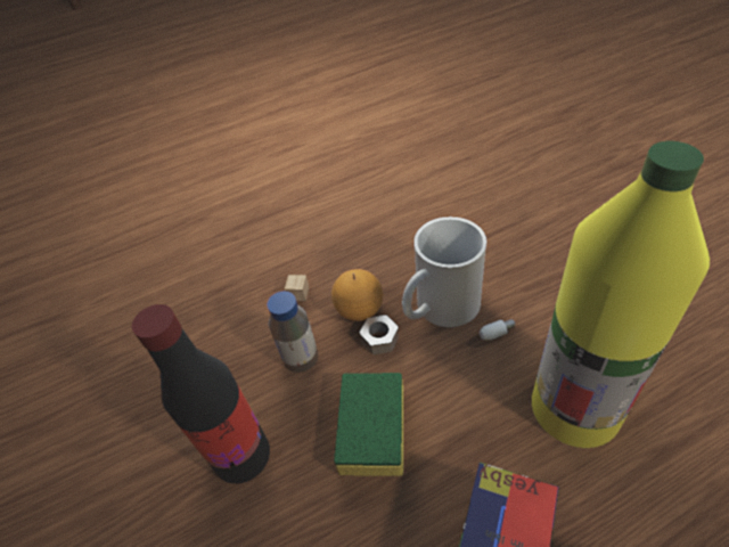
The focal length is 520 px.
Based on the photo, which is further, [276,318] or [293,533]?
[276,318]

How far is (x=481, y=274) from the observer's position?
58.4 cm

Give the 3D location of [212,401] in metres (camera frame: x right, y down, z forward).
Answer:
(-0.123, 0.104, 0.424)

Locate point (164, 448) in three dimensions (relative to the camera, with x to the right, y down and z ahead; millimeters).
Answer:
(-213, 186, 559)

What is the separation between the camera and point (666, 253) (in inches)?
13.08

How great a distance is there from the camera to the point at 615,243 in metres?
0.345

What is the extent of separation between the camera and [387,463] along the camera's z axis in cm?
49.2

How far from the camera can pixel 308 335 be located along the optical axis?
1.882 feet

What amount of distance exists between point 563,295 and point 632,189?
0.340 ft

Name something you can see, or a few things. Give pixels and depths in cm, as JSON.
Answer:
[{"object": "bottle", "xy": [203, 398], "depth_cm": 41.9}, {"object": "block", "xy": [297, 286], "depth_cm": 66.4}, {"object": "mug", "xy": [447, 284], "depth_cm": 57.0}]

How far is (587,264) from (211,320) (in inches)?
18.58

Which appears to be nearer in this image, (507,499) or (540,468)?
(507,499)

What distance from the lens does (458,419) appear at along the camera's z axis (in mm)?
546

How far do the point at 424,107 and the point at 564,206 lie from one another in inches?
13.69

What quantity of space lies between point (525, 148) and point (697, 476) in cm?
53.4

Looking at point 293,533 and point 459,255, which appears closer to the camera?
point 293,533

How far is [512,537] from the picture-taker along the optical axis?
0.399 metres

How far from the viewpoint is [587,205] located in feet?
2.435
